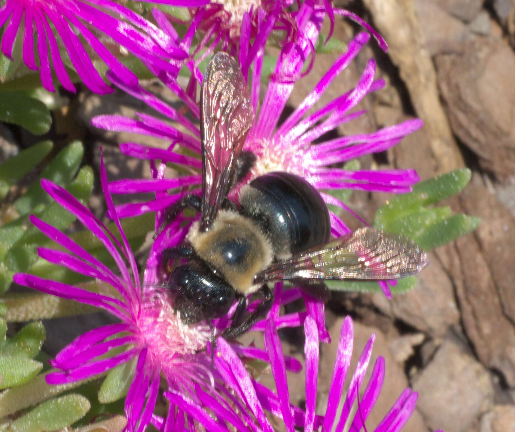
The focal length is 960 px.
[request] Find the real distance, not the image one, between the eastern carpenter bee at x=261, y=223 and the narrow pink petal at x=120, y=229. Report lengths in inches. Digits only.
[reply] 0.6
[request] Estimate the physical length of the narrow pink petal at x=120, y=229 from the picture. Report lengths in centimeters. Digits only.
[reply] 1.8
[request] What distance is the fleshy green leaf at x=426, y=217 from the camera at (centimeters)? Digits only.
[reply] 13.5
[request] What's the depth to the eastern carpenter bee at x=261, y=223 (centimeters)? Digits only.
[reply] 11.1
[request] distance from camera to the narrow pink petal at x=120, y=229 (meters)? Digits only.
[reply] 0.107
